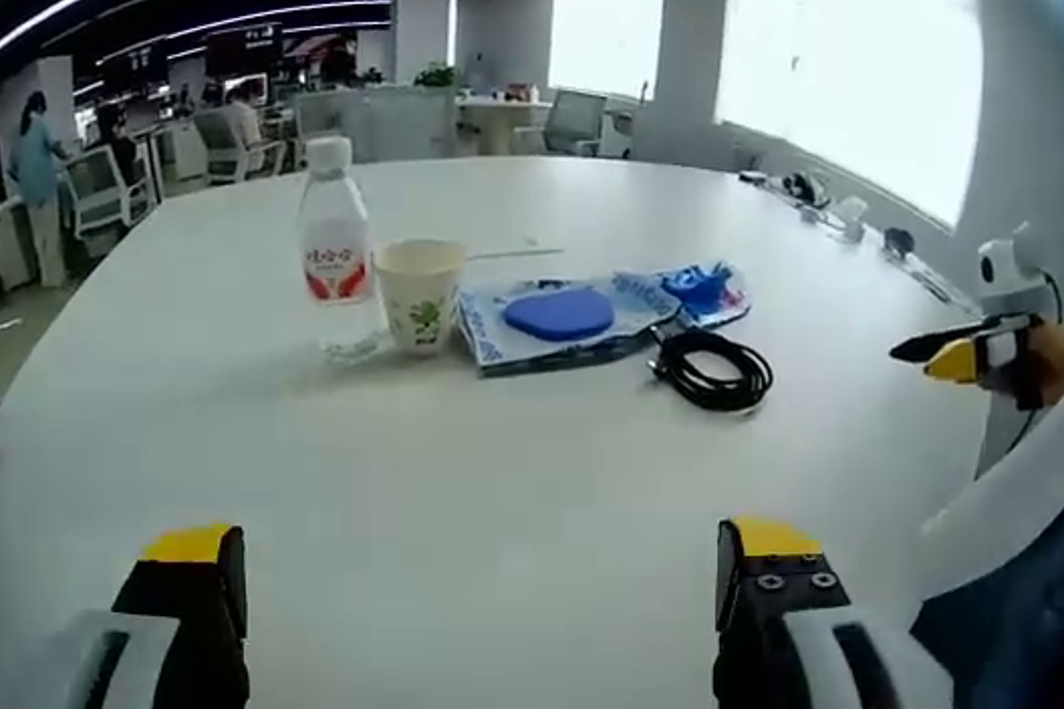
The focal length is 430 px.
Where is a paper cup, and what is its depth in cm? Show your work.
Pixel: (430, 325)
Edges: (420, 240), (420, 353)
Apparent size = 353 - 240 = 113 px
Physical size: about 9.5 cm
Depth = focal length * physical size / apparent size = 430 * 9.5 / 113 = 36.2 cm
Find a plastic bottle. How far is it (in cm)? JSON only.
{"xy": [331, 216], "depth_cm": 26.7}
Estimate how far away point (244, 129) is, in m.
2.140
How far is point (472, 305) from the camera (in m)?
0.387
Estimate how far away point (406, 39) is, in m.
4.702
